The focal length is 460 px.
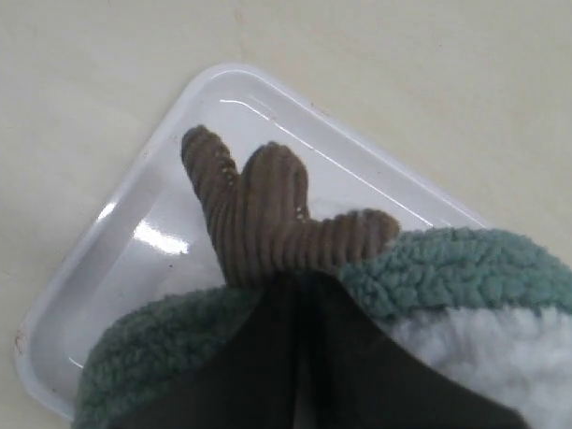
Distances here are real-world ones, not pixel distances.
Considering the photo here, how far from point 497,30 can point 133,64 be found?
0.235 metres

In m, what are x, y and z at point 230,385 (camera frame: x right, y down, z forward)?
(-0.008, 0.024, 0.067)

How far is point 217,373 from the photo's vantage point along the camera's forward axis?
7.2cm

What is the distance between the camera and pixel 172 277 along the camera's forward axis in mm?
240

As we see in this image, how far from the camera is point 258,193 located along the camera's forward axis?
0.424 feet

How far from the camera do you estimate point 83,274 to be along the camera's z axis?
0.753ft

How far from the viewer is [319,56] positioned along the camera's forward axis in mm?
274

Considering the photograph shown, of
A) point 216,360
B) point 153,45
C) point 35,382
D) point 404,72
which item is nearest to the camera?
point 216,360

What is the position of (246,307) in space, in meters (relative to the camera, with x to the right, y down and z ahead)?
(-0.011, 0.025, 0.126)

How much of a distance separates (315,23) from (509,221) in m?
0.172

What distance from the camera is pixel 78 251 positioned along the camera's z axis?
0.229 meters

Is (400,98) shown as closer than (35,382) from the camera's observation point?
No

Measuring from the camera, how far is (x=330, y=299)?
98 millimetres

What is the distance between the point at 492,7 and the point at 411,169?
0.132 metres

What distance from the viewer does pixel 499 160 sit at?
0.295 meters

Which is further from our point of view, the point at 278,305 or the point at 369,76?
the point at 369,76

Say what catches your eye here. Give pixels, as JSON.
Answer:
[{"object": "scarf", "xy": [454, 264]}]

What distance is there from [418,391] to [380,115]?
235mm
